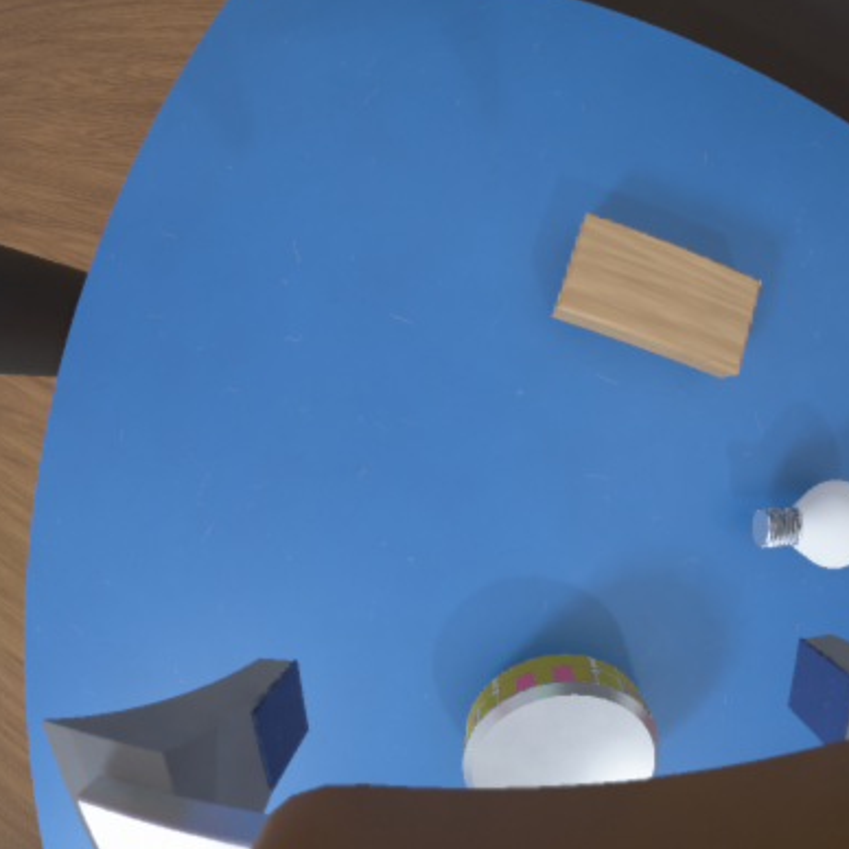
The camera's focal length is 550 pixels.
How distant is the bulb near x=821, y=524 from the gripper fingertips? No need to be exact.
0.16 metres.
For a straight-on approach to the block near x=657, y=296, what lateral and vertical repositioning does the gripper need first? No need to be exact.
Right: 0.05 metres / up: 0.10 metres.
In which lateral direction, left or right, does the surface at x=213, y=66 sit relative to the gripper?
Left.
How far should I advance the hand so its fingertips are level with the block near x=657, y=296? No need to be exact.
0.12 metres.
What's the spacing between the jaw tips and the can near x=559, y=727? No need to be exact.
0.13 metres.
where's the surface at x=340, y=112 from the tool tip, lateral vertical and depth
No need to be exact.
Left: 0.08 metres / up: 0.19 metres / forward: 0.14 metres.
